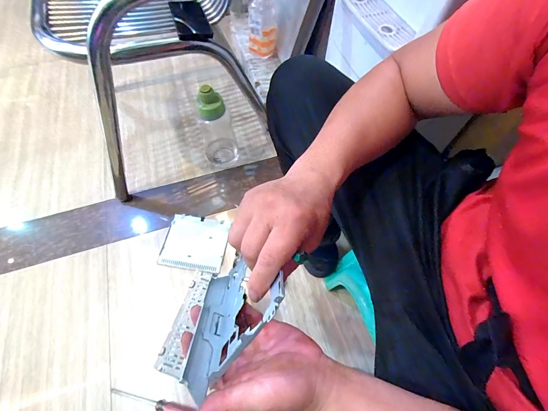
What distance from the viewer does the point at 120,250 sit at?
0.78 m

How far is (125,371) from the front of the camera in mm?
643

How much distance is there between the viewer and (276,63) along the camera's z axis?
1.03 m

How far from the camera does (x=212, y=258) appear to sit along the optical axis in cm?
75.5

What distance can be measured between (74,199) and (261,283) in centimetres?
101.2

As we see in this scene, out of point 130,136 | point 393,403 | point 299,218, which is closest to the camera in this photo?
point 299,218

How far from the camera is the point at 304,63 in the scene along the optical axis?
1.488 ft

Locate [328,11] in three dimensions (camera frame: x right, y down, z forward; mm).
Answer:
(181, -646, 896)

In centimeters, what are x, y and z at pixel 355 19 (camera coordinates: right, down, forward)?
(15.2, -34.5, 49.7)

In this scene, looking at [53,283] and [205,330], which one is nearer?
[205,330]

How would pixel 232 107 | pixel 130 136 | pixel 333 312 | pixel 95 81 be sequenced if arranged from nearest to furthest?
pixel 95 81 → pixel 333 312 → pixel 130 136 → pixel 232 107

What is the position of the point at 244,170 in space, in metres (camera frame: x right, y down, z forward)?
(-0.098, -0.115, 0.894)

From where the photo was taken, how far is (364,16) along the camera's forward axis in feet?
1.59

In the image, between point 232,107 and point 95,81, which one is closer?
point 95,81

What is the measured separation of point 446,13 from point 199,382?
524mm

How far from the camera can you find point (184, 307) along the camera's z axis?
50.5 cm

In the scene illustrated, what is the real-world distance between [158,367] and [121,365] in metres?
0.28

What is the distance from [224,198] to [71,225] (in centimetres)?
45.2

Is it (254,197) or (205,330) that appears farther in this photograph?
(205,330)

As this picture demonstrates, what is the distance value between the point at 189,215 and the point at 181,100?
1.675 ft

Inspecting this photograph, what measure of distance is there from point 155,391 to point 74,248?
1.475 feet

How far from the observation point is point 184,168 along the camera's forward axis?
899mm

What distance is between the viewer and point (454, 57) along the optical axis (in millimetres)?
258
